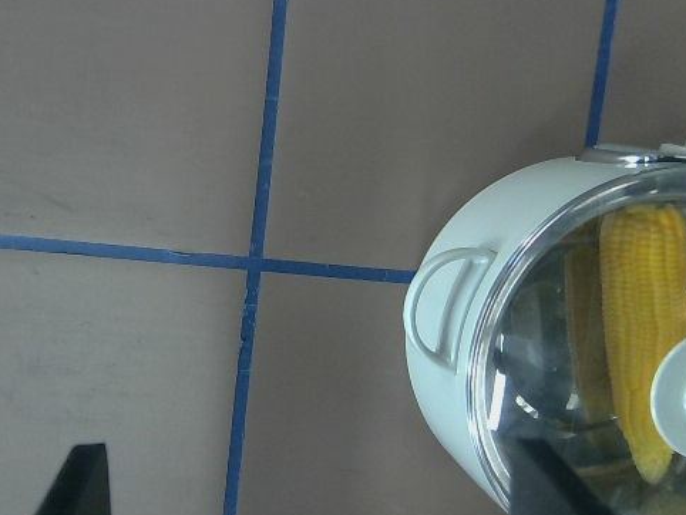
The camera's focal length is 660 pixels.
Operator: What move in the gripper's own frame would carry the fingertips to the corn at (642, 238) (mm)? No need to be exact. Use a full sentence.
Robot: For the tool tip to get to the corn at (642, 238), move it 229 mm to the right, 20 mm up and 250 mm forward.
Operator: Estimate how far the lid at (592, 313) sits to the left or right of the gripper tips. Answer in mm. No need to be exact. Use a full sentence.
Robot: Lining my fingers up with the lid at (592, 313) takes a sideways move of 226 mm to the right.
Operator: Along the gripper's forward direction, how far do the fingertips have left to the lid at (592, 313) (mm)? No need to be exact. Use a full sentence.
Robot: Ignoring sideways offset, the lid at (592, 313) is ahead of the fingertips along the approach axis by 299 mm.
